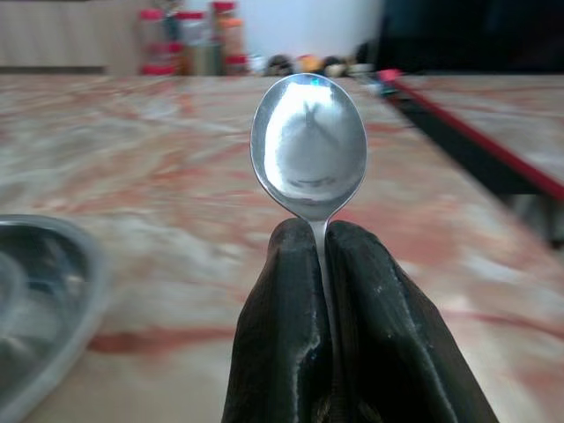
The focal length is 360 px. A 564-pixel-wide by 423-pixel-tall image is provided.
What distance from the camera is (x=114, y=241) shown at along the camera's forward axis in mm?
259

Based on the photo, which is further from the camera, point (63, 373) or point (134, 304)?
point (134, 304)

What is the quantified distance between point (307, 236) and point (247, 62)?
126.4 centimetres

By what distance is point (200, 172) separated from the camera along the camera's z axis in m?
0.360

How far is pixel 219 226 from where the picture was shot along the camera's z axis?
0.910 ft

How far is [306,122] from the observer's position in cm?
11.9

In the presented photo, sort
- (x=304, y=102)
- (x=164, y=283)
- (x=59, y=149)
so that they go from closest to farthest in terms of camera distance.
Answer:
(x=304, y=102)
(x=164, y=283)
(x=59, y=149)

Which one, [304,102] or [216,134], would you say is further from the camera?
[216,134]

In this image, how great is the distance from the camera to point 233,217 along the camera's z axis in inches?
11.42

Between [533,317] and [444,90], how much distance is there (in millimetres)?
706

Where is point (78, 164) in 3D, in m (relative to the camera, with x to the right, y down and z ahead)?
(-0.214, -0.049, 0.373)

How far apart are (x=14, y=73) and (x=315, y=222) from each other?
103.9 centimetres

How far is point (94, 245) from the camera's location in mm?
193

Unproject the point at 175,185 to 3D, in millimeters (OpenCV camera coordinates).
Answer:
(-100, -24, 335)

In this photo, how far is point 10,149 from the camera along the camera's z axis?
0.403m

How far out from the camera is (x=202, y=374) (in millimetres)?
170

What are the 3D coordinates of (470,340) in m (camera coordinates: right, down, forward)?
(0.101, 0.070, 0.191)

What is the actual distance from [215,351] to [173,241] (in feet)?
0.341

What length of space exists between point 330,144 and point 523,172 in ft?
1.290

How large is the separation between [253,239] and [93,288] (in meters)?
0.122

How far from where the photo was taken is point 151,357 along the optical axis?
0.178 meters

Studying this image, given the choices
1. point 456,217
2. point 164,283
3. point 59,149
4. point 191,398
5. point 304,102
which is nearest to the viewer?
point 304,102

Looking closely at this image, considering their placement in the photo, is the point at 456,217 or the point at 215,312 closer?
the point at 215,312
